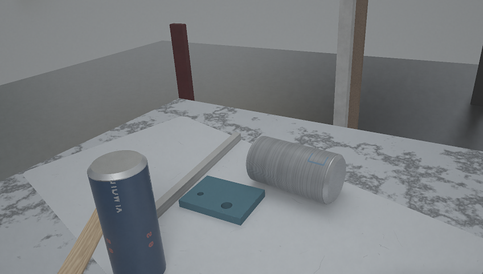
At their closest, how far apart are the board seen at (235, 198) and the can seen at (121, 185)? 8.7 cm
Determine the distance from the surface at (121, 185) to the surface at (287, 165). 22.8 cm
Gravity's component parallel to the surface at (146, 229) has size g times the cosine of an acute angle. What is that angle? 0 deg
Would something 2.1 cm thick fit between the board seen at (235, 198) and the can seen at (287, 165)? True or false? false
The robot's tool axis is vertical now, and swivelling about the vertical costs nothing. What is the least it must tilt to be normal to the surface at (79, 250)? 0 deg
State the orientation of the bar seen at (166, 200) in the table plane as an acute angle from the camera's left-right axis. 64 deg
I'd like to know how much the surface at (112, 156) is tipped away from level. 0 deg
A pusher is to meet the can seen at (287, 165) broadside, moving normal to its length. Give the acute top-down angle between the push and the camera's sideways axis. 53 deg
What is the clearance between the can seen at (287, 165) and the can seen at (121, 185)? 16.5 cm
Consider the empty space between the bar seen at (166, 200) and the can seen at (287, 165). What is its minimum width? 7.5 cm
